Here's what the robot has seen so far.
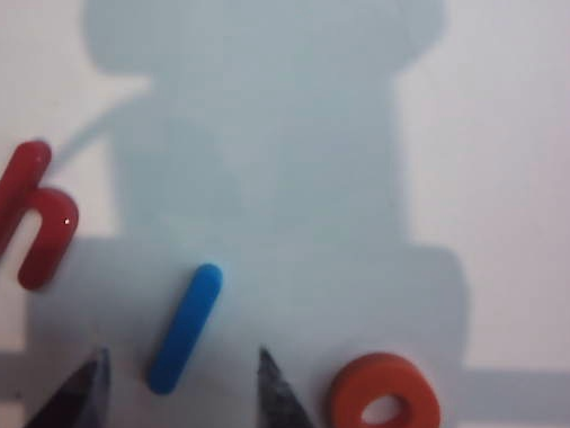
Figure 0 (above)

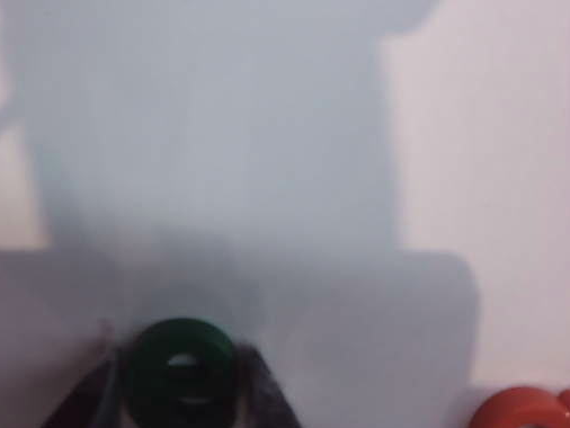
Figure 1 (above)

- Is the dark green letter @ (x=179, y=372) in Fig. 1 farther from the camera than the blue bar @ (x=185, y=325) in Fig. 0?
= no
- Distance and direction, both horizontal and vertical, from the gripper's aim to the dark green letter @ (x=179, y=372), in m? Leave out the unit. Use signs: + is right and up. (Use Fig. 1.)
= [0.000, -0.001]
